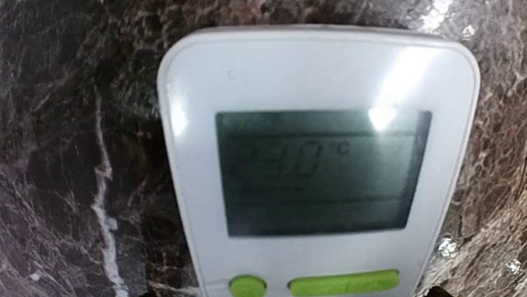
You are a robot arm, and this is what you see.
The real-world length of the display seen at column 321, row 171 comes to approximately 3.6 centimeters.
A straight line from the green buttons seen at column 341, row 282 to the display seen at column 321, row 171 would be 3.0 centimeters long.
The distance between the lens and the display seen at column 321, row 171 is 5.4 centimeters.
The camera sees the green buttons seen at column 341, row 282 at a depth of 6.7 centimeters.
